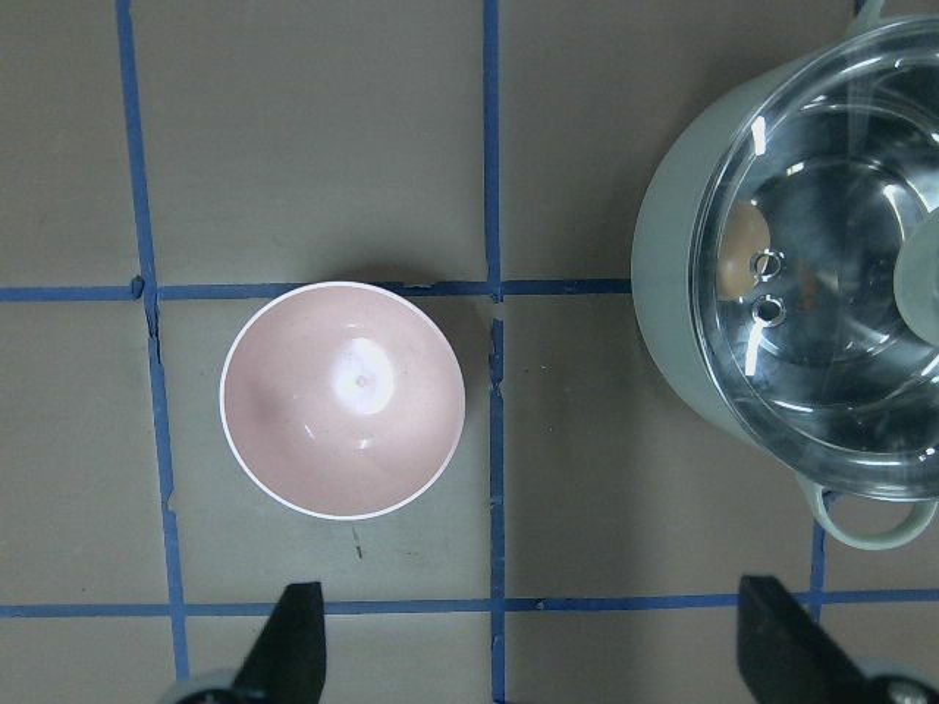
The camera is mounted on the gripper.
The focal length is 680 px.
Input: Is the empty pink bowl at pixel x=341, y=401 on the left or right of the gripper as seen in the photo?
Output: left
Input: How much approach distance remains between the fingertips and the empty pink bowl at pixel x=341, y=401 (mm)?
Output: 311
